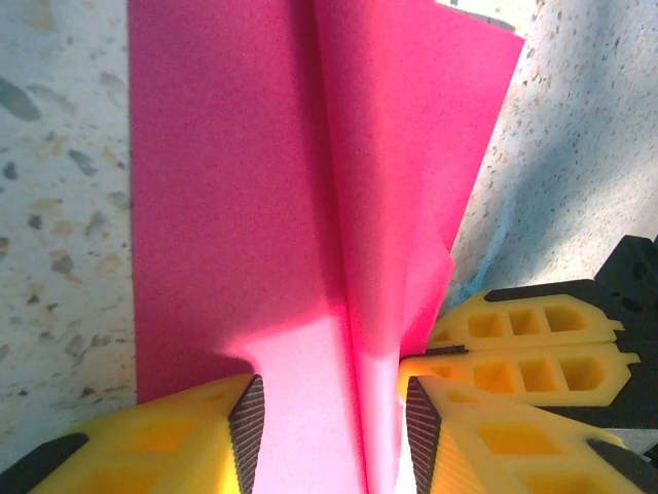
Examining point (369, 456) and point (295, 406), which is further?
point (369, 456)

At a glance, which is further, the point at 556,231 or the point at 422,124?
the point at 556,231

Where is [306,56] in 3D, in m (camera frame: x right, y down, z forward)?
(-0.004, -0.032, 0.066)

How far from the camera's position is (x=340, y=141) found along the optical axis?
0.073 meters

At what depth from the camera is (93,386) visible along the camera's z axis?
0.066 meters

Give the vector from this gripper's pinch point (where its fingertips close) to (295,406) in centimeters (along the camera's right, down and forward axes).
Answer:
(-1.0, 0.8, 1.3)

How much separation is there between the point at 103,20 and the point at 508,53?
96 mm

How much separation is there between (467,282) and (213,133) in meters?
0.118

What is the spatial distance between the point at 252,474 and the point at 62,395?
4.2 cm

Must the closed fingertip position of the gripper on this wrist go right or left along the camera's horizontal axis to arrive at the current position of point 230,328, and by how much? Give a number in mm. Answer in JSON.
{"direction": "left", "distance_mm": 21}

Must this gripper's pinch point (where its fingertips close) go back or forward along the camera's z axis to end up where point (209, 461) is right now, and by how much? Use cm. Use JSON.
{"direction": "back", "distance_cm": 3.6}

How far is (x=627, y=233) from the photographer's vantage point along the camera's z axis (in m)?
0.331

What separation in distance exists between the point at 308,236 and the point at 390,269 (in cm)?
2.0

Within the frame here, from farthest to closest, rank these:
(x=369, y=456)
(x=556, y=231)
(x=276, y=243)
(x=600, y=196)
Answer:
(x=600, y=196)
(x=556, y=231)
(x=369, y=456)
(x=276, y=243)

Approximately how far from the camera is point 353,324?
0.102 meters

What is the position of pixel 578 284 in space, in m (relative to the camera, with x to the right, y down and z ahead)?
(0.085, 0.013, 0.135)

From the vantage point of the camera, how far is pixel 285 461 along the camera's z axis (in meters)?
0.115

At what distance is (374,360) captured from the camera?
0.344 feet

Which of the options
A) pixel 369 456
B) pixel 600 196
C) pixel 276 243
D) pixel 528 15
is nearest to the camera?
pixel 276 243

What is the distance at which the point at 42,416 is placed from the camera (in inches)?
2.46

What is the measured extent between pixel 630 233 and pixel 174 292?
397mm

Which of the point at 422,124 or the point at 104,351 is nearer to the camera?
the point at 104,351

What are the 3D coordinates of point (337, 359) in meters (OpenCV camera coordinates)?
(0.002, 0.031, 0.109)

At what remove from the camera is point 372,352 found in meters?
0.103

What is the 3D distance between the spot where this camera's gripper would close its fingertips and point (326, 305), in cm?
2.1

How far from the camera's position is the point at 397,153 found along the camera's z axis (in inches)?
3.04

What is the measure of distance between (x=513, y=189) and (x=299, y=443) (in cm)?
11.2
